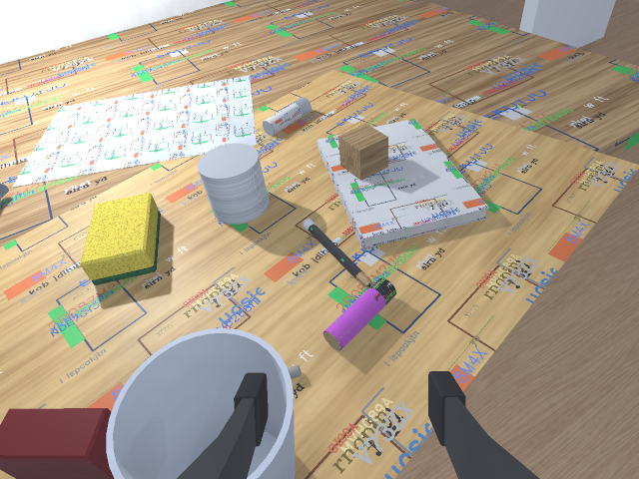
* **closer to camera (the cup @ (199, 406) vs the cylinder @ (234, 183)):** cup
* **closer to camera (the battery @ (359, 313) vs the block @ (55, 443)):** block
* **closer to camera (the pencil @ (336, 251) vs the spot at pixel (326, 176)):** pencil @ (336, 251)
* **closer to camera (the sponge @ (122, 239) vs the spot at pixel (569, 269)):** sponge @ (122, 239)
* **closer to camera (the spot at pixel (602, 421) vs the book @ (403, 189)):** book @ (403, 189)
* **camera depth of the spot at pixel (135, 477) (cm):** 19.2
